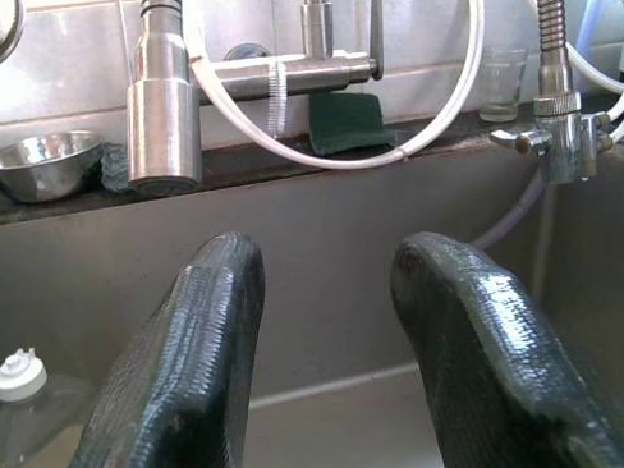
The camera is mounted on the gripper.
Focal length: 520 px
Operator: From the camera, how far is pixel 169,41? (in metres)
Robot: 0.164
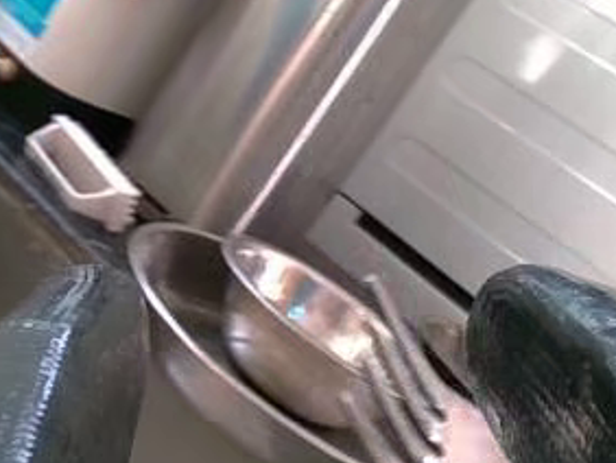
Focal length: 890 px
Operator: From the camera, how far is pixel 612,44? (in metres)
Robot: 0.706
